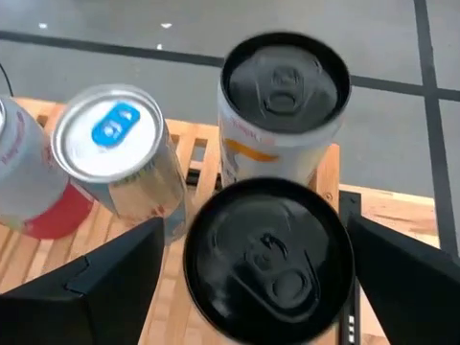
**Question:** Horizontally, is the gripper on the left of the blue-tabbed can seen at (122, 148)?
**Answer:** Nope.

**Question:** In terms of the image's left and right, which way does the dark-topped can seen at (267, 259) go to reach the blue-tabbed can seen at (122, 148)?
**Answer:** Left.

**Question:** To get to the blue-tabbed can seen at (122, 148), what vertical direction in the photo does the dark-topped can seen at (267, 259) need to move in?
**Answer:** Up.

